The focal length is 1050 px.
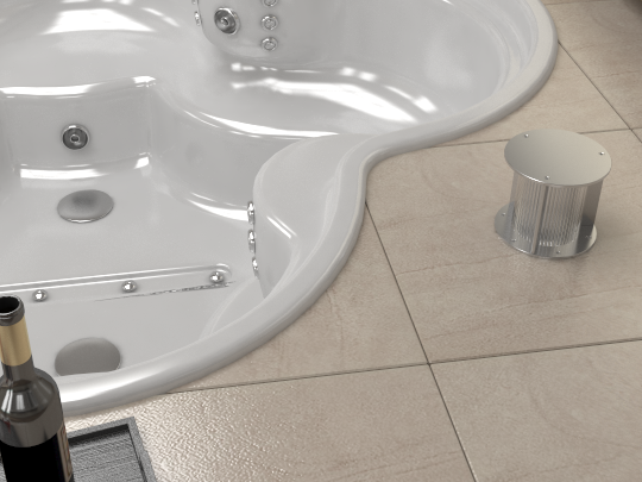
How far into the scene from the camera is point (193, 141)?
268 centimetres

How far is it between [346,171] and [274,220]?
0.14 m

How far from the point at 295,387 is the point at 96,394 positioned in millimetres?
248

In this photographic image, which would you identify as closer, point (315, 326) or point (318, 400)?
point (318, 400)

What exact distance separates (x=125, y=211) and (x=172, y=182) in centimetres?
16

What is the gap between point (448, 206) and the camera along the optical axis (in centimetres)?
166

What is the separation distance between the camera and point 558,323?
1451 millimetres

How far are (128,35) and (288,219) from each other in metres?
1.45

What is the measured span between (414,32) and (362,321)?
1.24 m

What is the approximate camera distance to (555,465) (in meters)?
1.26

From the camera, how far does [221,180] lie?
8.81 ft

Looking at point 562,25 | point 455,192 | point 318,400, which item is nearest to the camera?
point 318,400

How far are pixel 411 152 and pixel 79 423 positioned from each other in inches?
30.1

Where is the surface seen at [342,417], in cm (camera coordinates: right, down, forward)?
(3, 21, 130)

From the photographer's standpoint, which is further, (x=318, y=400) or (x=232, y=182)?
(x=232, y=182)

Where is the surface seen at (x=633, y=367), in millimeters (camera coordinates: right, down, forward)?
(398, 160, 1388)

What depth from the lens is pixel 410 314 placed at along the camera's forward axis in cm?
146

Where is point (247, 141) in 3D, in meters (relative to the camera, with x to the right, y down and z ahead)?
(-0.18, -0.25, 2.60)

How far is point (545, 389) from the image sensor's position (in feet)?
4.44

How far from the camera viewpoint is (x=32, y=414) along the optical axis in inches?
40.3

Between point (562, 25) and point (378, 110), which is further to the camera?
point (378, 110)

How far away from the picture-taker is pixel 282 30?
100 inches

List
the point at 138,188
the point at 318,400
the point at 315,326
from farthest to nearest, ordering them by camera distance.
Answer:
the point at 138,188 → the point at 315,326 → the point at 318,400
